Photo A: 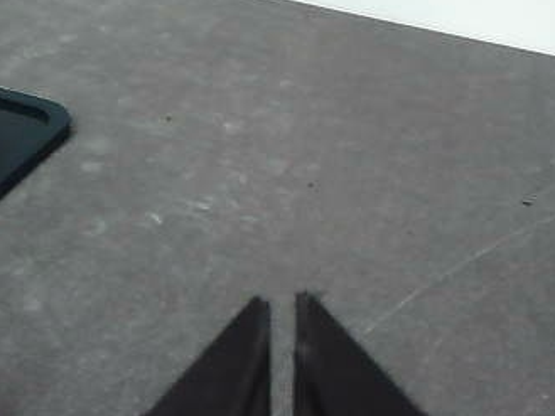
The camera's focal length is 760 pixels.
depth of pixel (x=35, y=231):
365 millimetres
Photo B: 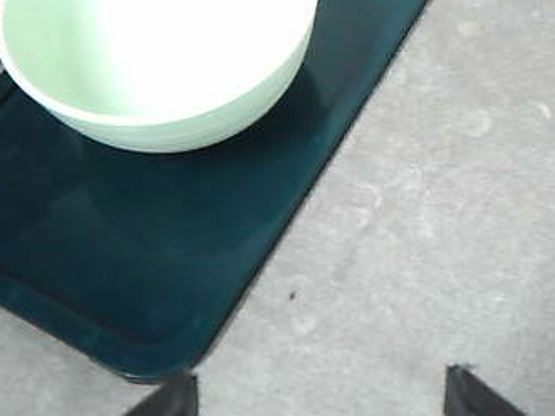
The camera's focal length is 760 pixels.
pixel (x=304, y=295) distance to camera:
310 millimetres
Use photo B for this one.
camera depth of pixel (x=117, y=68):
360 millimetres
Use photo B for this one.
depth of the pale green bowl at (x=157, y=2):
368 millimetres
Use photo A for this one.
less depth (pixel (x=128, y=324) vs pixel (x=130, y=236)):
Pixel (x=128, y=324)
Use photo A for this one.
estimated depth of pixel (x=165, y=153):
442 millimetres
